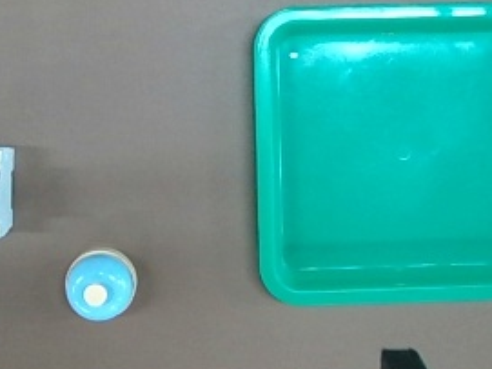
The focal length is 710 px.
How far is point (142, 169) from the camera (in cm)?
64.8
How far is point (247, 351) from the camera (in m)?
0.656
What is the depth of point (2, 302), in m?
0.652
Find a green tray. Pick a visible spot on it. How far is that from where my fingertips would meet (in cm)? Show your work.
Where the fingertips would meet: pixel (173, 364), depth ≈ 16.4 cm
Green tray: pixel (443, 146), depth ≈ 64.8 cm
Forward = object depth - fingertip depth = 64.8 - 16.4 = 48.4 cm
Right of the fingertips ≈ 21.7 cm
Down from the fingertips ≈ -2.5 cm
Straight-line distance = √(forward² + right² + down²) = √(48.4² + 21.7² + (-2.5)²) = 53.1 cm
